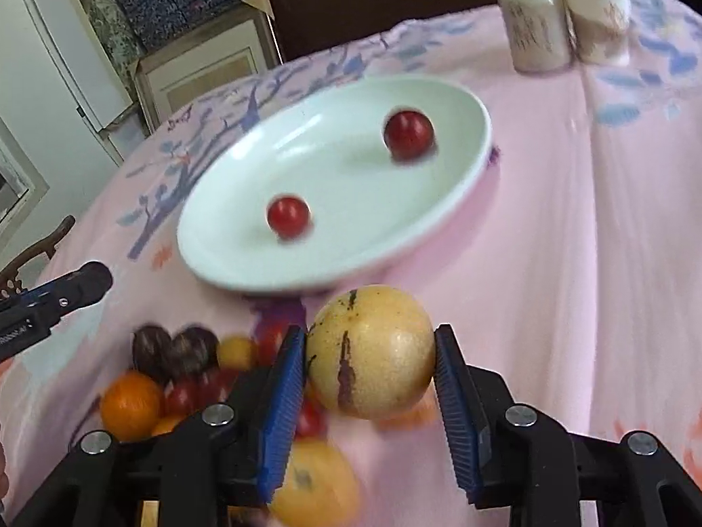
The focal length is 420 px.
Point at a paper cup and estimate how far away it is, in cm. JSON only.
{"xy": [596, 13], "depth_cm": 29.4}
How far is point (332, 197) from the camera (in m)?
0.321
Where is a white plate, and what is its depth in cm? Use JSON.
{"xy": [247, 237], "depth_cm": 31.9}
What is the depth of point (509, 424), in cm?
7.2
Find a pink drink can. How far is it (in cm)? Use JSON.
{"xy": [533, 22], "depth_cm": 32.5}
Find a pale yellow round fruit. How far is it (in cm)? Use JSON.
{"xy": [373, 353], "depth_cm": 10.8}
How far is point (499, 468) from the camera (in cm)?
6.5
